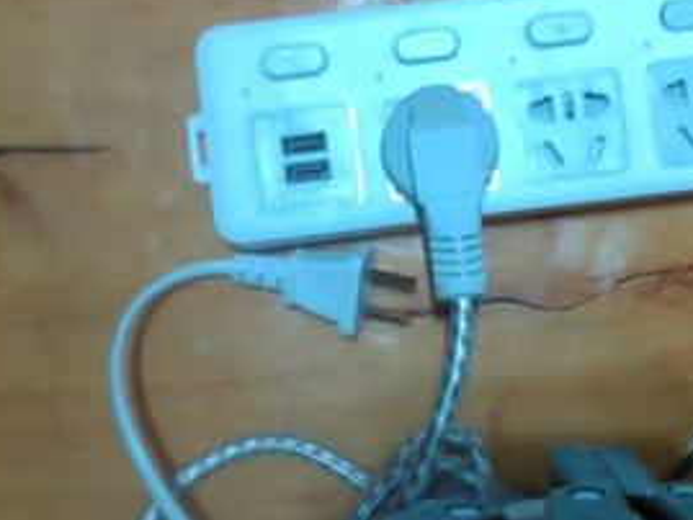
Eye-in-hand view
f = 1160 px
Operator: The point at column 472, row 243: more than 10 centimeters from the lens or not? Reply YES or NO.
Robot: YES
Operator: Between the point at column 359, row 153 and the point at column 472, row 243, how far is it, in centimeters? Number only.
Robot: 5.4
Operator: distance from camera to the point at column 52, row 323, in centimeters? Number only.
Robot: 39.9
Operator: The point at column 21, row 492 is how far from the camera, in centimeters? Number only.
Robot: 39.9
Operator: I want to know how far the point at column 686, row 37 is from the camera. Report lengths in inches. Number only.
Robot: 14.1
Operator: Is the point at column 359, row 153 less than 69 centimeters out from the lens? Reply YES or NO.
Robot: YES
